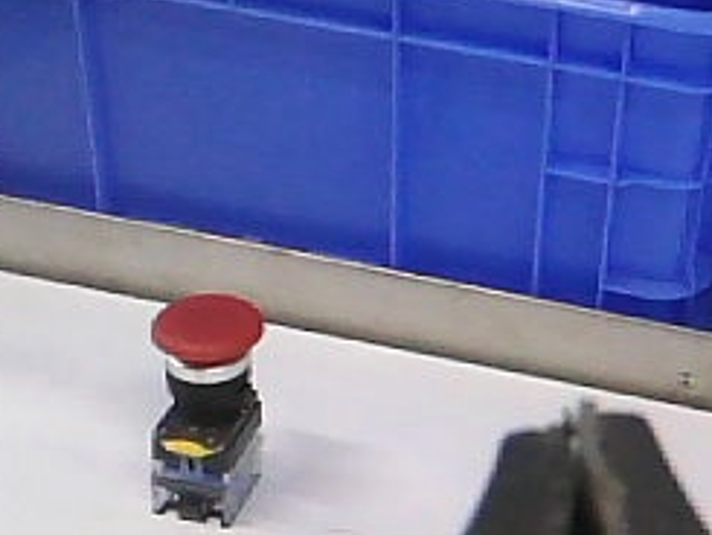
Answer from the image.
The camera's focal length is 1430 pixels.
1. Edge to edge, how wide is the red button @ (207, 330) (cm)? Just the number.
3.7
2. Report the depth value at the red button @ (207, 330). Answer in cm. Just the number.
49.6
